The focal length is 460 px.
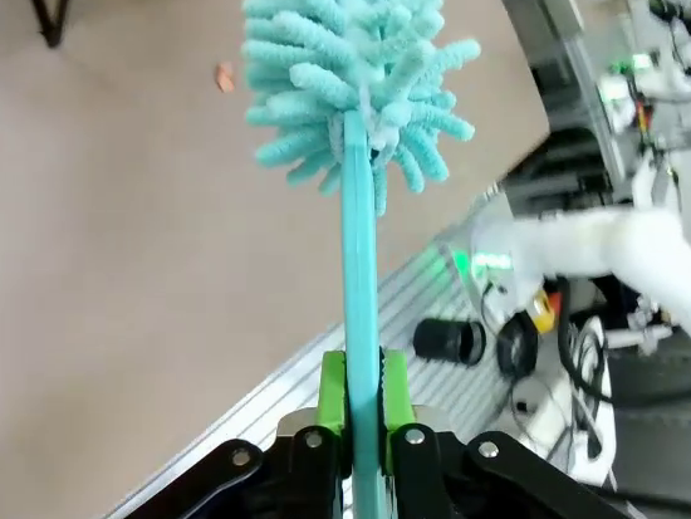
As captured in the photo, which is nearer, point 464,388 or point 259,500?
point 259,500

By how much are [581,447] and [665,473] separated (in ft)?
6.126

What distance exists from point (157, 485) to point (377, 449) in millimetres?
498

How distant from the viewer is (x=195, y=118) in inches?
15.86

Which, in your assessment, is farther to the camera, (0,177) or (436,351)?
(436,351)

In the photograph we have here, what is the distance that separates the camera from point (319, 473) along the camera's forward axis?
0.314 feet

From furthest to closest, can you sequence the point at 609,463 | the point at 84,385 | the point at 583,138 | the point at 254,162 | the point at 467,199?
the point at 583,138 → the point at 609,463 → the point at 467,199 → the point at 254,162 → the point at 84,385

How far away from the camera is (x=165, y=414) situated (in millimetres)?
376

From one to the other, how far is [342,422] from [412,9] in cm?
12.1

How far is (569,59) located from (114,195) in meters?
1.742

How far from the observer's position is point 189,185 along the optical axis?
0.399 meters

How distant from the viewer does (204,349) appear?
0.404 m

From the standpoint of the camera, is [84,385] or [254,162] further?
[254,162]

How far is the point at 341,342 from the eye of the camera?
68.2 centimetres

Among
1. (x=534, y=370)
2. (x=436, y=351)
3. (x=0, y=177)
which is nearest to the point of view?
(x=0, y=177)

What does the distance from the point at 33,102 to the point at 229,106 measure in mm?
192

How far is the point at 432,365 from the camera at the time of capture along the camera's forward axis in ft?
2.692

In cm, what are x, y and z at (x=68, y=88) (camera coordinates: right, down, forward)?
(-24.0, -14.8, 32.5)

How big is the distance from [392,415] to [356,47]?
102 mm

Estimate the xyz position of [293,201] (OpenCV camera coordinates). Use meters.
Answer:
(-0.054, -0.060, 0.470)

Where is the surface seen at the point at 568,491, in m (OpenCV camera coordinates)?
(0.045, 0.047, 0.077)

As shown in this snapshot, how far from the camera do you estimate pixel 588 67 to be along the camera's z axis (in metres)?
1.492

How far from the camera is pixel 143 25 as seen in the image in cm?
36.6
